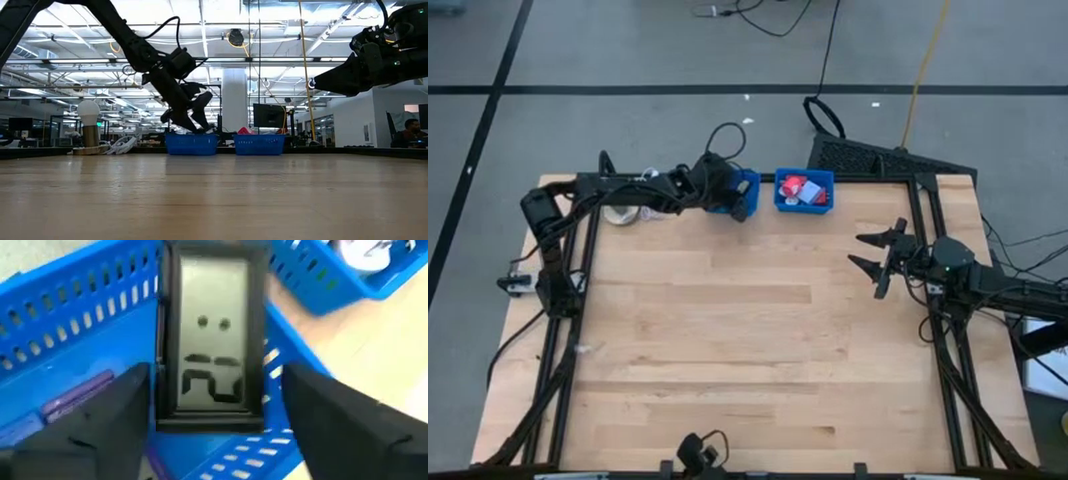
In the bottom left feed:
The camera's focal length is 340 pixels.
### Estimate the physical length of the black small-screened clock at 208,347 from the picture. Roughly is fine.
Approx. 5cm

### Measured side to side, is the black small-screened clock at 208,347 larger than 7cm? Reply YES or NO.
NO

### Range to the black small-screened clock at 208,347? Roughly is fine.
Approx. 10cm

